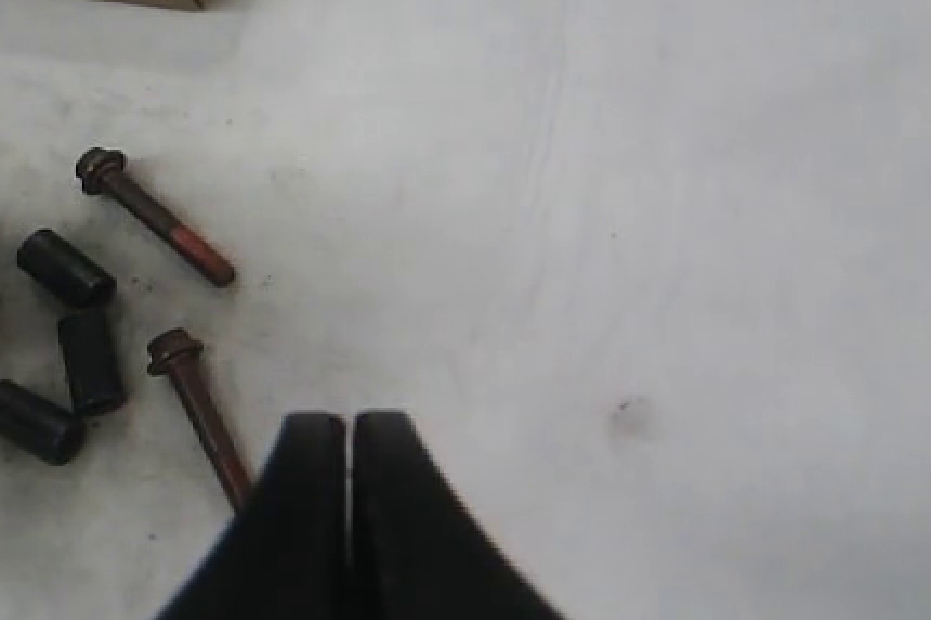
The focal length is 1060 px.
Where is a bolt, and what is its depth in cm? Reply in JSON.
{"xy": [102, 174], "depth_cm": 39.9}
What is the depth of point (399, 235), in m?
0.38
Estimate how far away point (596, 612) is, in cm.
32.5
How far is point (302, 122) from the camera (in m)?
0.41
